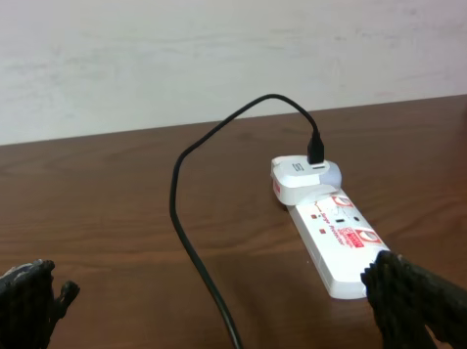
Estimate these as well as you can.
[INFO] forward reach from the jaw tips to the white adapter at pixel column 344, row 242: 17 centimetres.
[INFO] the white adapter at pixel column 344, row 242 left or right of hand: Right.
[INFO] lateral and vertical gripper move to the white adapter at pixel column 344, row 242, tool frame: Right 13 centimetres, down 11 centimetres.
